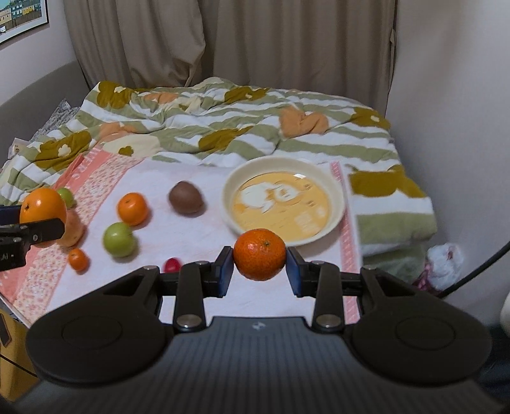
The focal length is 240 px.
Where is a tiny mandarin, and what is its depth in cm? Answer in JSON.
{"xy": [77, 258], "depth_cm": 29.3}
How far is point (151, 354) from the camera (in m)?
0.041
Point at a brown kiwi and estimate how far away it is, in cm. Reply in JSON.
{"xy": [185, 201], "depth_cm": 37.8}
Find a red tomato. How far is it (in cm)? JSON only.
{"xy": [171, 264], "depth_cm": 30.0}
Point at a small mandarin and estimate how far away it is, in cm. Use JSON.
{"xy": [259, 254], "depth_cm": 13.3}
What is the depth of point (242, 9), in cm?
107.2
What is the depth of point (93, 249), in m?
0.337
